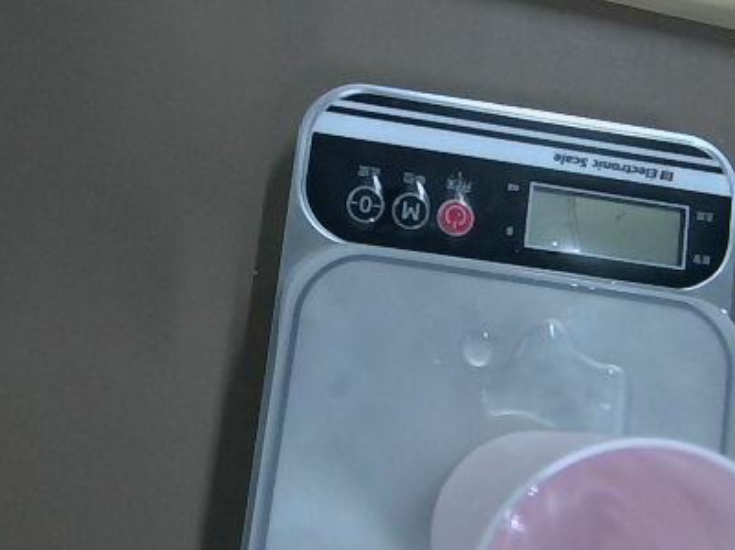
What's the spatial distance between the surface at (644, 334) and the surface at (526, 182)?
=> Somewhere around 60 millimeters.
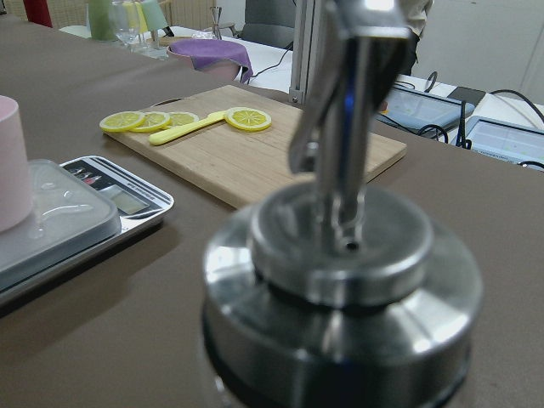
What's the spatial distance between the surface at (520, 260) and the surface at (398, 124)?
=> Somewhere around 502 millimeters.
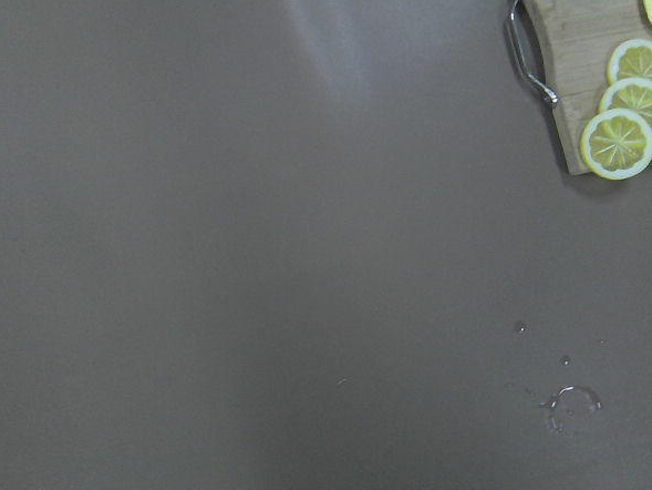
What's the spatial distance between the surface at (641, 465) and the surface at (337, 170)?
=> Somewhere around 345 millimeters.
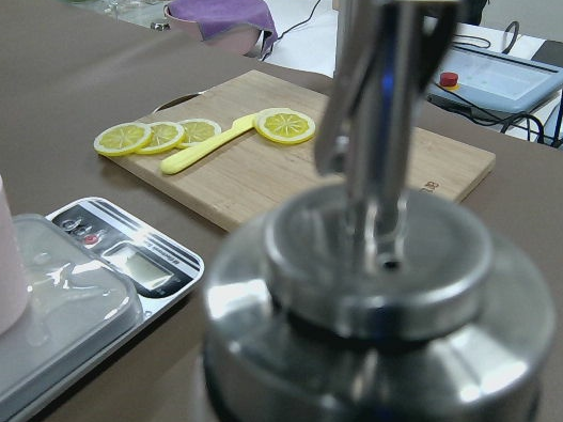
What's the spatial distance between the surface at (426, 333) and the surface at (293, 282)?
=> Somewhere around 43 millimeters.
